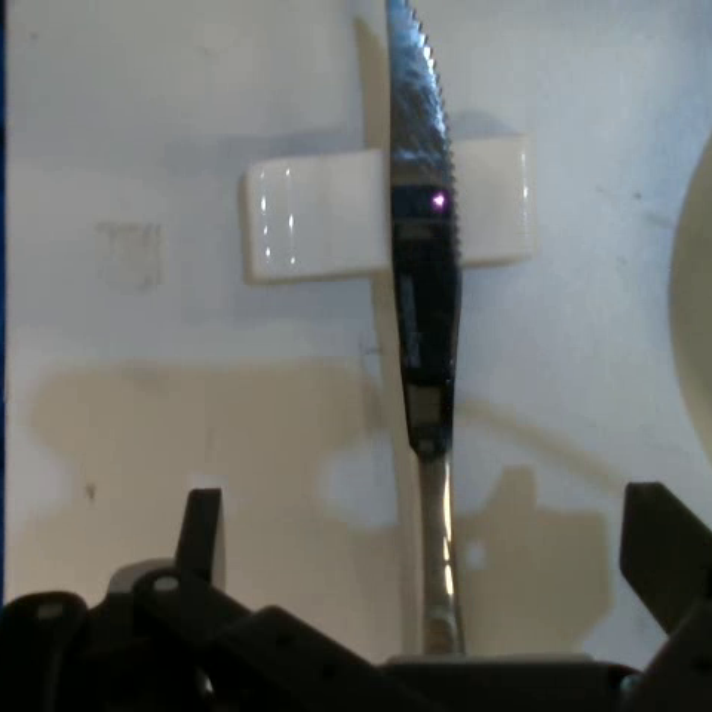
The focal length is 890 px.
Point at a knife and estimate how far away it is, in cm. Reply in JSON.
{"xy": [424, 251], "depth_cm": 23.2}
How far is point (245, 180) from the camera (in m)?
0.245
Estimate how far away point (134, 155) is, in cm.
26.1
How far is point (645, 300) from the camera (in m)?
0.244
